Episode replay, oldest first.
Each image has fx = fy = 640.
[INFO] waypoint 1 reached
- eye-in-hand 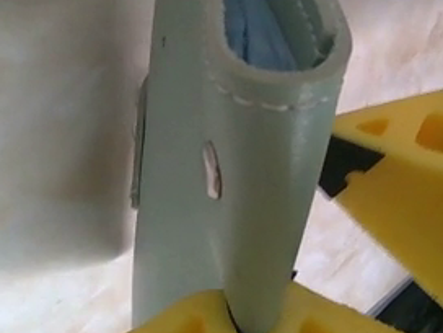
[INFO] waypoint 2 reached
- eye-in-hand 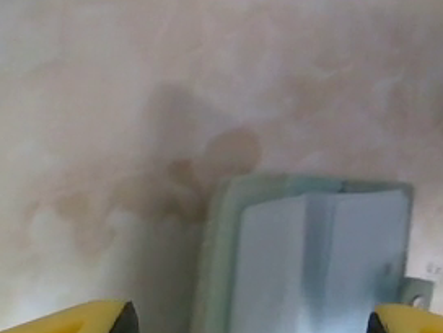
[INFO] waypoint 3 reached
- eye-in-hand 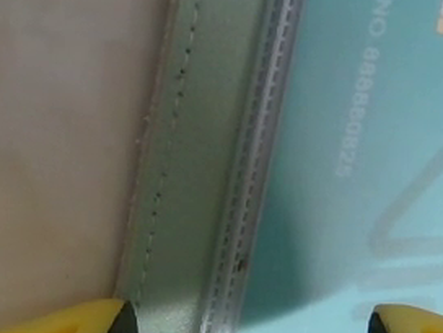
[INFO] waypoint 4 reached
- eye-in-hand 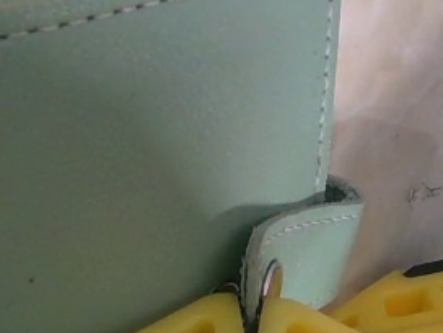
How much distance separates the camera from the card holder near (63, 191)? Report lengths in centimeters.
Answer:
7.1 centimeters
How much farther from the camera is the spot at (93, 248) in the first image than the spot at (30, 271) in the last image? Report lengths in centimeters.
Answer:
10.2 centimeters
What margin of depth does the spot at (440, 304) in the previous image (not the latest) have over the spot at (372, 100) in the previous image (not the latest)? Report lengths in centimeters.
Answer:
2.4 centimeters
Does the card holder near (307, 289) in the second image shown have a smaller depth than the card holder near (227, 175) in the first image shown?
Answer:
no
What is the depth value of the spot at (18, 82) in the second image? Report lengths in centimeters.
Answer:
15.0 centimeters
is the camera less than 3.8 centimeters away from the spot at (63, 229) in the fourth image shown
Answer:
no
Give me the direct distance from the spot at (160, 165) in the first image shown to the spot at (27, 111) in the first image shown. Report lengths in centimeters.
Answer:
3.5 centimeters
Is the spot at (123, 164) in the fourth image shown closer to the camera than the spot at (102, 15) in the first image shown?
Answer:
yes
